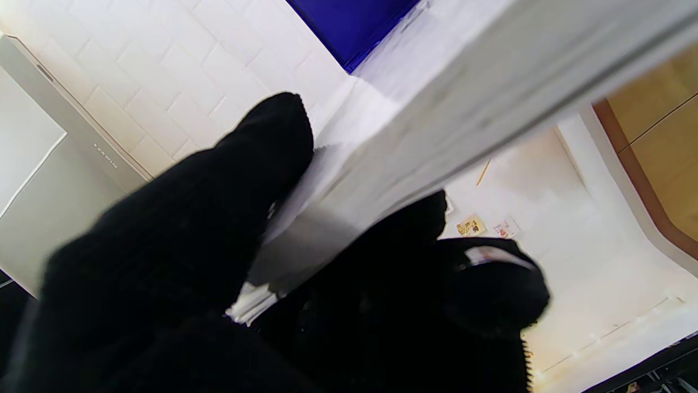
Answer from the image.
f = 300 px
**farther from camera: the point at 342,51 or the point at 626,285?**
The point at 626,285

**Along the viewing direction, how far away is the point at 631,172?**
58.0 centimetres

**Looking at this photo, what's the depth of the point at 555,280?**
62.4 centimetres

**The point at 610,349 is less than 30 centimetres from camera, true?**
No

**Estimate the distance between the camera and the point at 167,53.**
50.9 centimetres

**Give me the range from the camera to the point at 620,271.**
61.4 centimetres

